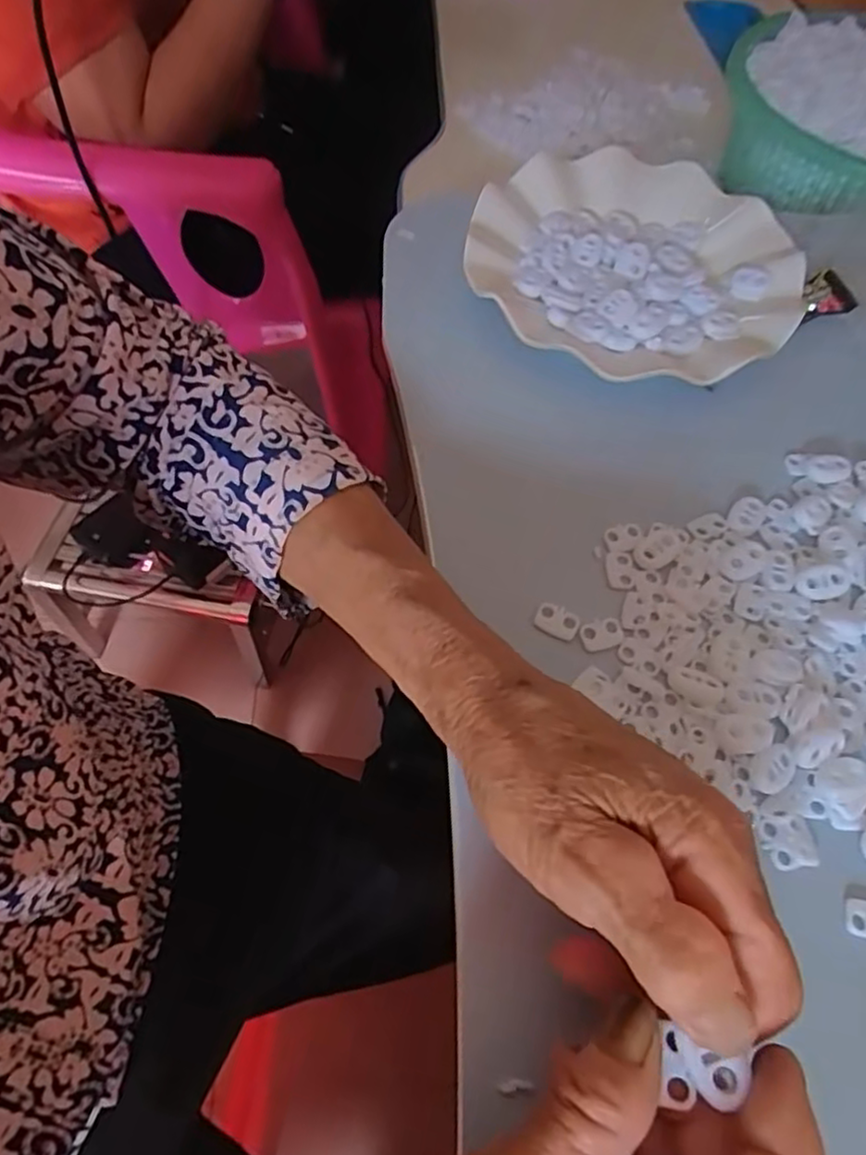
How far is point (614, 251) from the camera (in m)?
0.372
